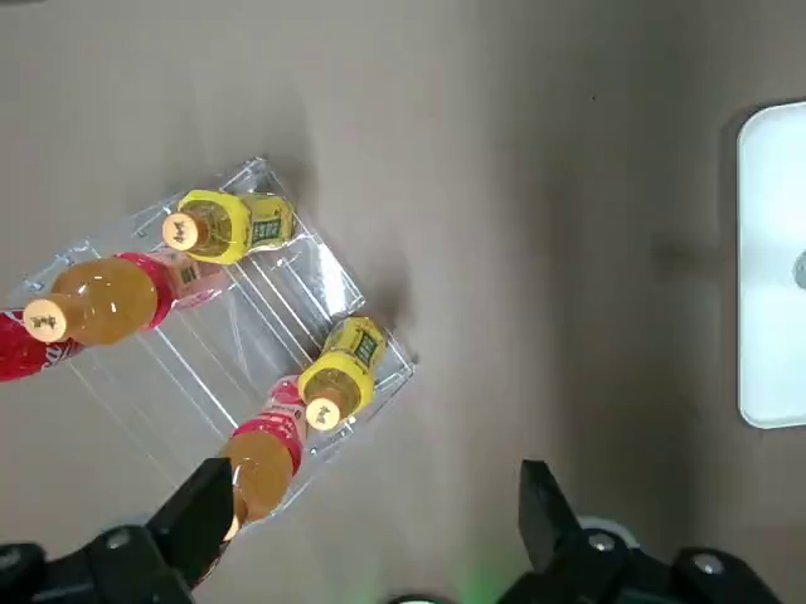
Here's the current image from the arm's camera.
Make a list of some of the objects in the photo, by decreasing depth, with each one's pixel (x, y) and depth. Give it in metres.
- clear plastic tray: [180, 388], 0.638 m
- white tray: [772, 144], 0.533 m
- yellow bottle: [339, 384], 0.425 m
- yellow bottle: [214, 227], 0.394 m
- orange juice bottle: [265, 453], 0.392 m
- yellow bottle: [105, 301], 0.341 m
- red soda can: [22, 355], 0.340 m

